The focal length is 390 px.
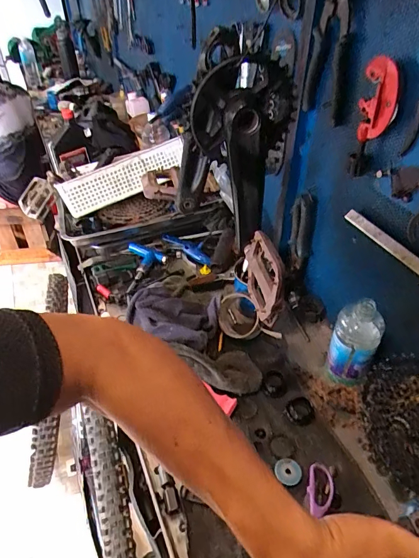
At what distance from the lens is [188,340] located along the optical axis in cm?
66.9

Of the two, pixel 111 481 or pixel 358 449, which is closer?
pixel 358 449

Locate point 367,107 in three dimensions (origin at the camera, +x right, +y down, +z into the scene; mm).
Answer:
(208, -226, 507)

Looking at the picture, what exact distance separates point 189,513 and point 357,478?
24.4 centimetres

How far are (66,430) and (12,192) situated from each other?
1.214 meters

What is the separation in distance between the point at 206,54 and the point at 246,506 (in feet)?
1.366

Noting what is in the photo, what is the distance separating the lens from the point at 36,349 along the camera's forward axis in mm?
273

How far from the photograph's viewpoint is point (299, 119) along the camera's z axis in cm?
67.2

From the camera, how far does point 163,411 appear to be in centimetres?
30.7

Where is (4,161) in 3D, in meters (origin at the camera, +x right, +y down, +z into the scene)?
(-1.006, -0.577, 1.893)

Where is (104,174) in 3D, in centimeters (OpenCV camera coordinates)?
(-23.9, -23.7, 87.2)

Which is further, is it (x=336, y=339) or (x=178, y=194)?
(x=336, y=339)

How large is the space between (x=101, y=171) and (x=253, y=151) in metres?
0.524

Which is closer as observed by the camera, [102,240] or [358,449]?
[358,449]

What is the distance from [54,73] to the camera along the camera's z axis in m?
2.208

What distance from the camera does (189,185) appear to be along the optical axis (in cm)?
49.5

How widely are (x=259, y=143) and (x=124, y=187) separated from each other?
0.532m

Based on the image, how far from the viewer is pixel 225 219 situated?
96.7 centimetres

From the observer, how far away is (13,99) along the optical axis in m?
1.822

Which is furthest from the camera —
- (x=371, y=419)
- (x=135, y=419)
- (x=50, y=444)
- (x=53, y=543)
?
(x=53, y=543)

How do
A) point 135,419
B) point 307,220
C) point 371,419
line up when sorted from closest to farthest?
point 135,419
point 371,419
point 307,220

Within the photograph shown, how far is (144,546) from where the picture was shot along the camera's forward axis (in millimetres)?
1217

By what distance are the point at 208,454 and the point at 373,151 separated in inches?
18.16
